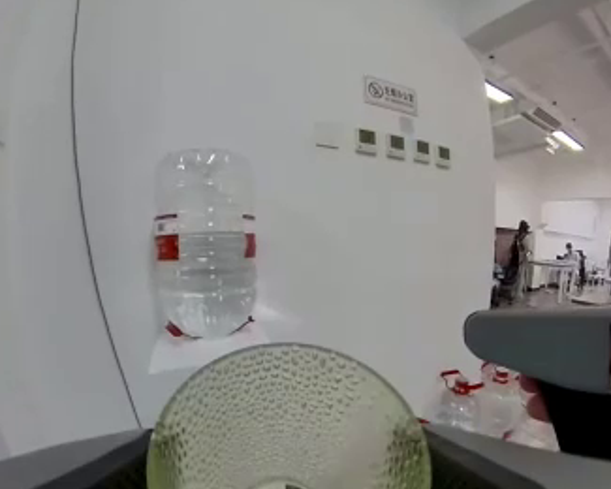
How far from the camera would you say the surface at column 410, row 228 is in mm? Just the number.
Answer: 1132
what is distance of the surface at column 416, row 132 to the camera
In mm, please. Just the number.
Answer: 1151
Which one is more distant from the lens: the surface at column 382, row 31 or the surface at column 474, row 119?
Answer: surface at column 474, row 119
Is it more than 600 millimetres from the camera to the surface at column 412, row 32? Reply YES or NO.
Answer: YES
From where the camera sits, does the surface at column 318, row 74 lie nearer than the surface at column 173, row 442? Reply YES or NO.
Answer: NO
How distant is the surface at column 416, row 132 from the surface at column 173, row 442 in mm? Just the number.
Answer: 1310
